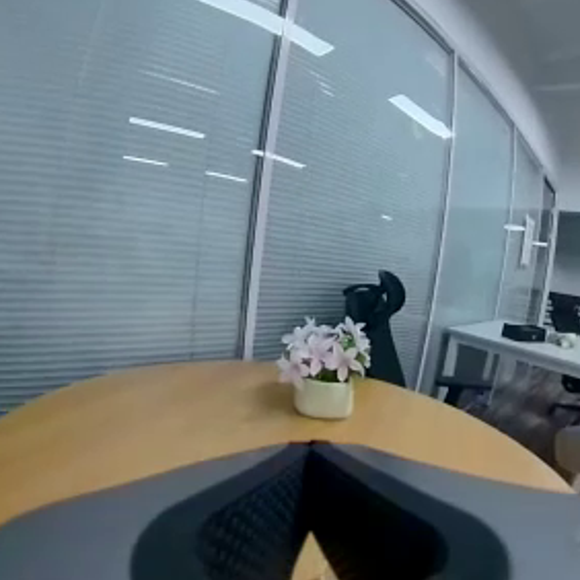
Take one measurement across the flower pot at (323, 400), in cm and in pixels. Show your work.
Real size ≈ 11.8 cm
Edges: (295, 399), (352, 399)
Size in pixels = 352 - 295 = 57 px
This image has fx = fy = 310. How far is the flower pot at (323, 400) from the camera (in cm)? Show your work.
Depth = focal length · real size / size in pixels = 310 · 11.8 / 57 = 64.2 cm
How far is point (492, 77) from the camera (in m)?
1.747
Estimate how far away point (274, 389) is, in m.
0.717
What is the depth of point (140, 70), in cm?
62.5
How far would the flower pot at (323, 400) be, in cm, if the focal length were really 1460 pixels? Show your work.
Depth = focal length · real size / size in pixels = 1460 · 11.8 / 57 = 302.2 cm
